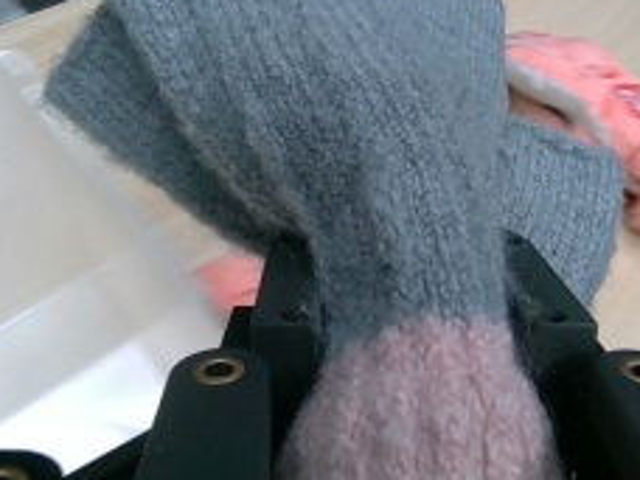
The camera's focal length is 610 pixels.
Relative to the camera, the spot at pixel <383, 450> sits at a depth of 7cm.
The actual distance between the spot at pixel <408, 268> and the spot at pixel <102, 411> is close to 25cm.
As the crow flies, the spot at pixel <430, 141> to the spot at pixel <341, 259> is 2cm.
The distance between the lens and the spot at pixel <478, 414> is 7cm.
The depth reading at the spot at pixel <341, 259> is 9cm.
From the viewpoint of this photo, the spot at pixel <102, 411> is 29cm away.
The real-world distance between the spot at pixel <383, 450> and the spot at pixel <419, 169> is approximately 4cm.
